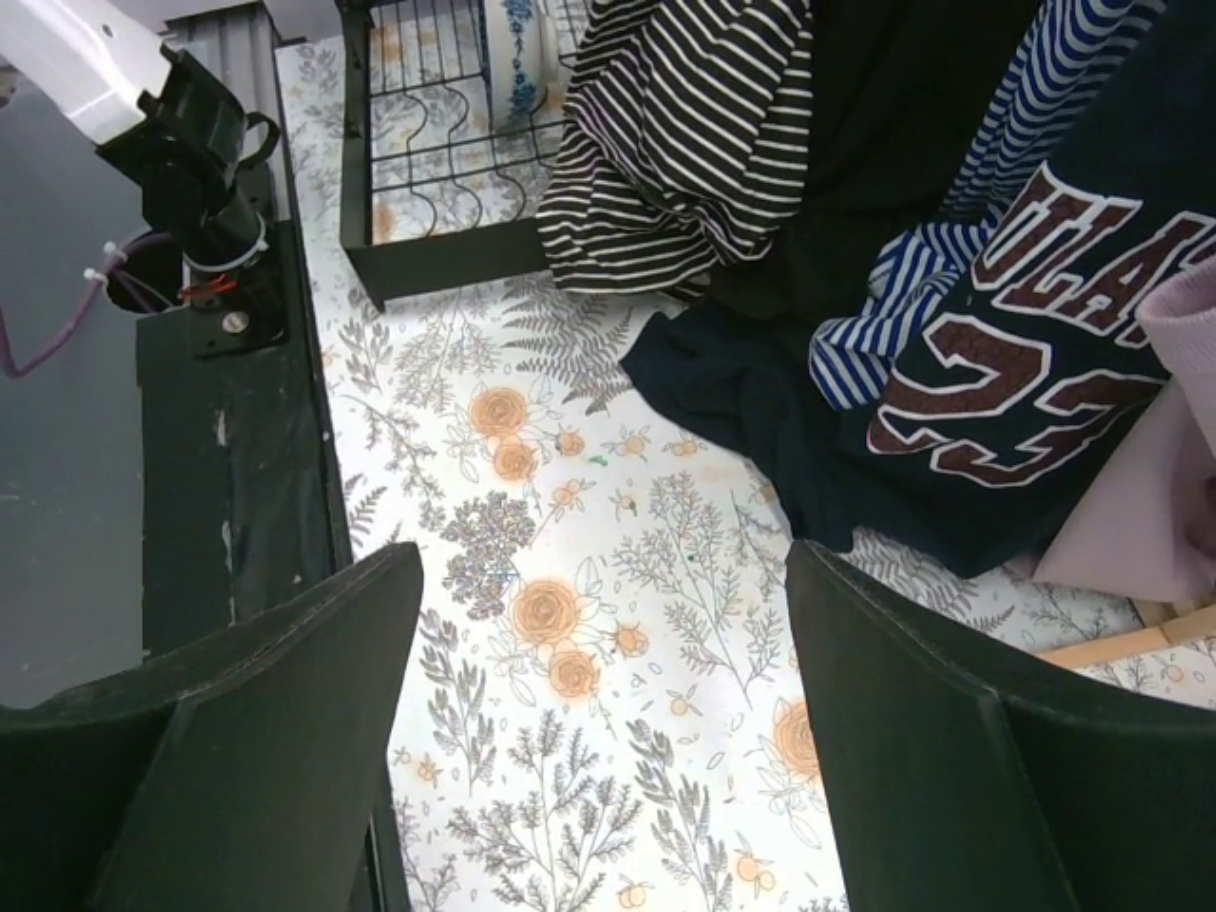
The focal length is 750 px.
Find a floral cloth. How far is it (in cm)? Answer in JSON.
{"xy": [601, 749], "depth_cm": 42.0}
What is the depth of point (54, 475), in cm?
50.9
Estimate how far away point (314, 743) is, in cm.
9.7
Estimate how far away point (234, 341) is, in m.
0.549
